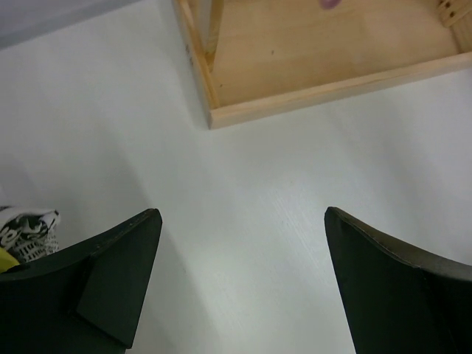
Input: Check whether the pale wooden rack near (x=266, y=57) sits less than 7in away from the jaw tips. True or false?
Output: False
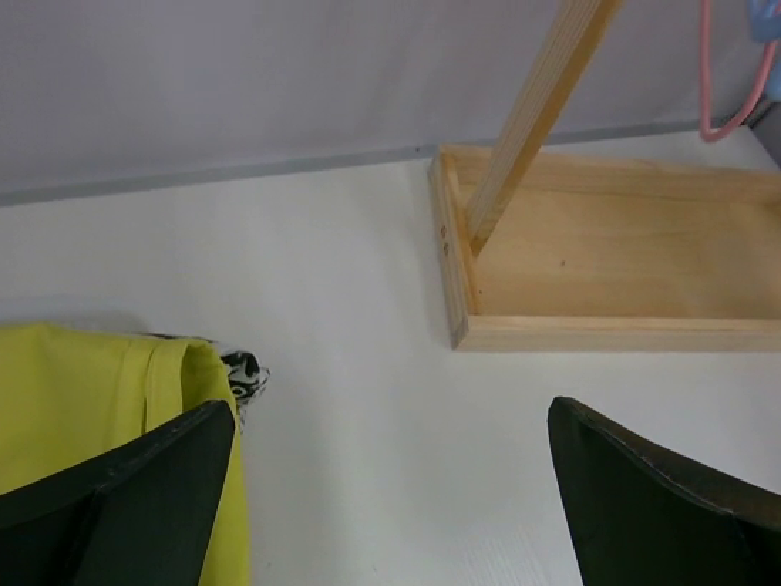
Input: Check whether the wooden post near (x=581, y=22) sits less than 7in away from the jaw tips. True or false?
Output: False
